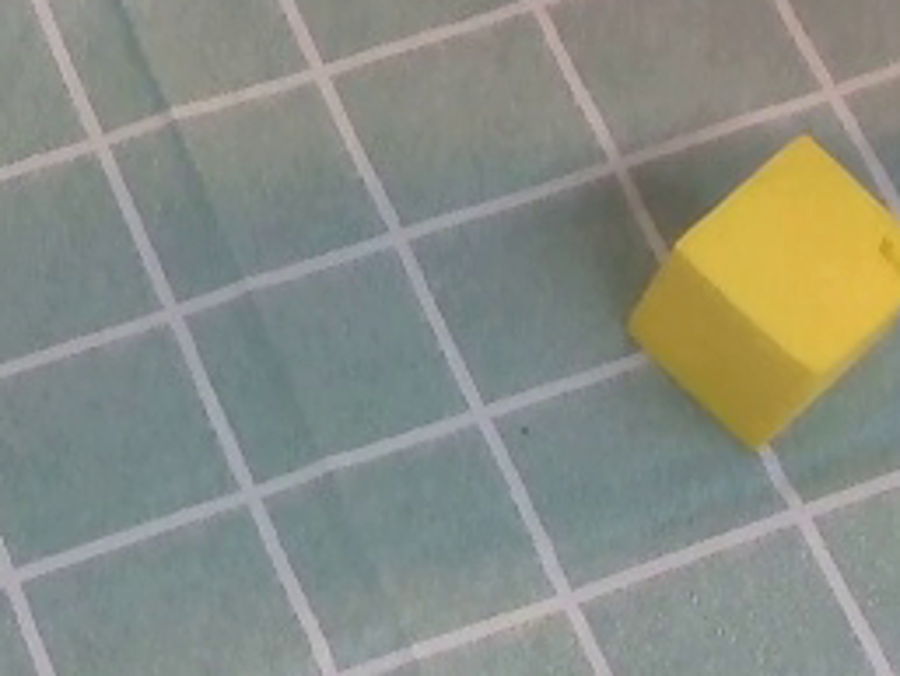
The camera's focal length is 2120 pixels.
Input: open gripper how much for the yellow block?
Output: ~4.8 cm
Input: Depth estimate for the yellow block, please.
Output: ~37.6 cm
